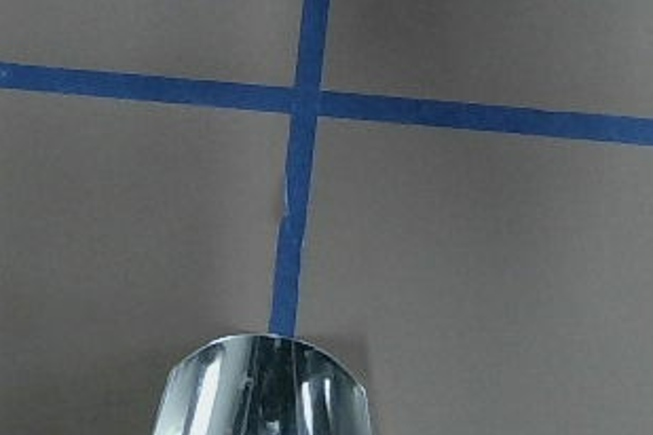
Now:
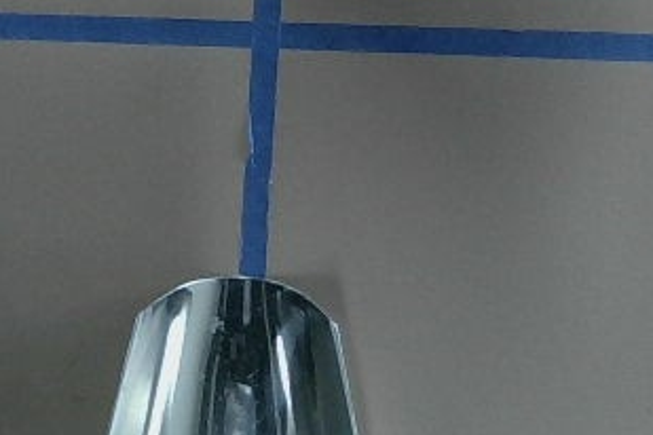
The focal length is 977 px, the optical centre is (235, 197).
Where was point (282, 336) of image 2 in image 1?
[309, 395]
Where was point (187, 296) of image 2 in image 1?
[219, 352]
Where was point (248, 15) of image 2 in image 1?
[289, 82]
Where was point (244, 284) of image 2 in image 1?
[274, 342]
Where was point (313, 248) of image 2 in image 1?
[342, 310]
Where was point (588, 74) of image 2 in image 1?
[615, 156]
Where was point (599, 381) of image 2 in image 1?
out of view
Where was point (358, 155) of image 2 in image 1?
[389, 222]
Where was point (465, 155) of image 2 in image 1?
[494, 228]
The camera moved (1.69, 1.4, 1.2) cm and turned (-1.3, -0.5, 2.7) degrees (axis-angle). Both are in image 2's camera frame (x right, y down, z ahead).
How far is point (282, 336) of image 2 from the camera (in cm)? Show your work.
Same point in image 1: (309, 395)
Lens distortion: small
With the camera's turn undone = (309, 395) rotated by (1.3, 0.5, -2.7) degrees = (326, 368)
Parallax in x = 326 − 282 = 44 px
Pixels from centre = 326 − 235 = 91 px
Depth = (focal length × move right − pixels from centre × move ahead) / parallax = (977 × 1.69 − 91 × 1.2) / 44 = (1651.13 − 109.2) / 44 = 1541.93 / 44 = 35.0 cm
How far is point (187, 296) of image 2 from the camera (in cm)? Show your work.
Same point in image 1: (219, 352)
Lens distortion: small
With the camera's turn undone = (219, 352) rotated by (1.3, 0.5, -2.7) degrees = (234, 330)
Parallax in x = 234 − 187 = 47 px
Pixels from centre = 234 − 235 = -1 px
Depth = (focal length × move right − pixels from centre × move ahead) / parallax = (977 × 1.69 − (-1) × 1.2) / 47 = (1651.13 − (-1.2)) / 47 = 1652.33 / 47 = 35.2 cm
